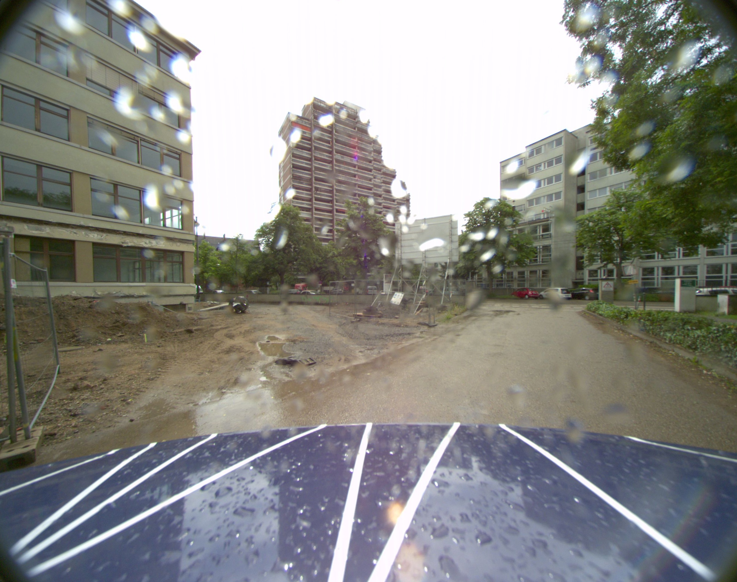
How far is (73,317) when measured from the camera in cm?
878

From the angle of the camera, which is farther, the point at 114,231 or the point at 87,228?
the point at 114,231

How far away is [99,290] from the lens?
54.6 feet

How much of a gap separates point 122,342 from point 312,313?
35.8 ft

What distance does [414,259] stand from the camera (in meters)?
20.5

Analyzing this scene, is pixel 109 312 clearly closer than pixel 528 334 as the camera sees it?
No

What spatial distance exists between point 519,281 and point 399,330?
40178 millimetres

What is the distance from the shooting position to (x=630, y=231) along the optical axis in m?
7.32

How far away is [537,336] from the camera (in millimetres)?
8671

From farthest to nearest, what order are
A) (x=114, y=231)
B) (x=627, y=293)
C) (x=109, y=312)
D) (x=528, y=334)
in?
(x=627, y=293) > (x=114, y=231) > (x=109, y=312) > (x=528, y=334)

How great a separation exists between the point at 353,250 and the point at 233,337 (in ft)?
64.0

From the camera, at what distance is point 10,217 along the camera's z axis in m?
13.7

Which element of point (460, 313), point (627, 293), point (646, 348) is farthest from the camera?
point (627, 293)

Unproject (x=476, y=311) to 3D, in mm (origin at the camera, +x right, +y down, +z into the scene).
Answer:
(6712, 1114, 16307)

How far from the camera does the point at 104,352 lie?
6.98 metres

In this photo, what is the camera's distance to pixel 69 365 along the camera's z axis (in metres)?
5.82

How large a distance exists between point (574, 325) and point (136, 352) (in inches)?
587

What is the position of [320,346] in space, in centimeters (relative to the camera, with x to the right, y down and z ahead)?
(-157, 164, 813)

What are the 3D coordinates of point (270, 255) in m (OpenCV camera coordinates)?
(-12.36, -4.84, 32.27)

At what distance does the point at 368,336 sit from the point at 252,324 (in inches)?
259

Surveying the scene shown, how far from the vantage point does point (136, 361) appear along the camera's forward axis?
6.13 meters

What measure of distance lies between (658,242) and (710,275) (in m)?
15.2
